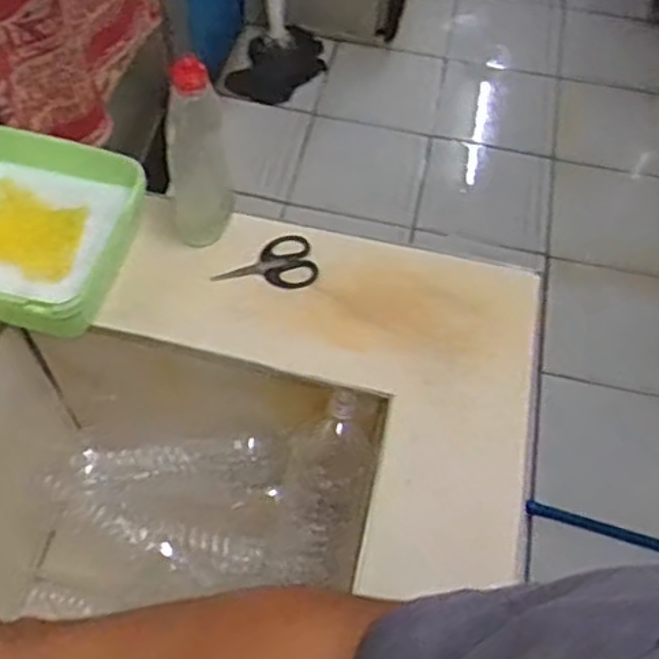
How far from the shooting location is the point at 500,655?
314 millimetres

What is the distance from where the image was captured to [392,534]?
0.73m

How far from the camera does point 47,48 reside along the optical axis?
1230 millimetres

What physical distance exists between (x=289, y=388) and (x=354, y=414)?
7.3 cm

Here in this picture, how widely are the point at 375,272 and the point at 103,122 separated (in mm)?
826

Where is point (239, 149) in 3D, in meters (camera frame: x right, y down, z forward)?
(-0.245, -0.491, 2.176)

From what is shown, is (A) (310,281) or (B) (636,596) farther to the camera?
(A) (310,281)

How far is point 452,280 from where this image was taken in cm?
86.9

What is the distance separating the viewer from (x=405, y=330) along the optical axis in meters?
0.85

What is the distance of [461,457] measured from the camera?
2.587ft

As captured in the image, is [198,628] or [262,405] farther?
[262,405]

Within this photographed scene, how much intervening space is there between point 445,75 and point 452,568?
7.147ft

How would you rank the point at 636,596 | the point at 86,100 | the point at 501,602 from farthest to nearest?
1. the point at 86,100
2. the point at 501,602
3. the point at 636,596

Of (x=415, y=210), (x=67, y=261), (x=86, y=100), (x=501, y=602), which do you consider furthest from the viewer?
(x=415, y=210)

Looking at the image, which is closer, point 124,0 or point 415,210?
point 124,0

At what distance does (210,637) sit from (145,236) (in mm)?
493

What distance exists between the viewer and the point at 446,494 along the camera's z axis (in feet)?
2.52

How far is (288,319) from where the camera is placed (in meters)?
0.84

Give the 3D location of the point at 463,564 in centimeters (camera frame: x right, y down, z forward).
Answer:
(11.5, 20.3, 73.9)

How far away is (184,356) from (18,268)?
0.19 m

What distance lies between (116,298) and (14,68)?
2.054ft

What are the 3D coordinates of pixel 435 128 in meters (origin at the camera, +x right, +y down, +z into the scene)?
(0.346, -0.656, 2.643)

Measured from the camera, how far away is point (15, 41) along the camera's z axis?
3.888ft
